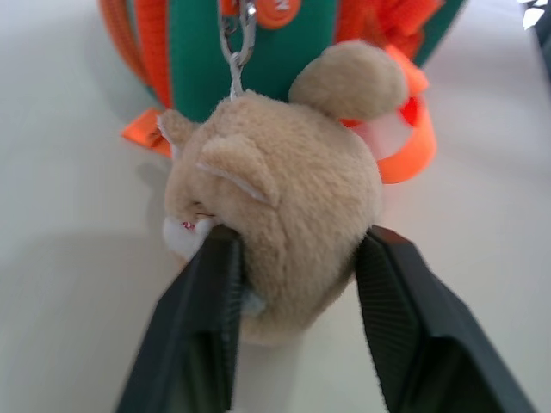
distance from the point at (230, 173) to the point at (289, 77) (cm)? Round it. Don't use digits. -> four centimetres
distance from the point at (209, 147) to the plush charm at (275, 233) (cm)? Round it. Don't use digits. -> three centimetres
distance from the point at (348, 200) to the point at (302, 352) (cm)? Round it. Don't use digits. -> six centimetres
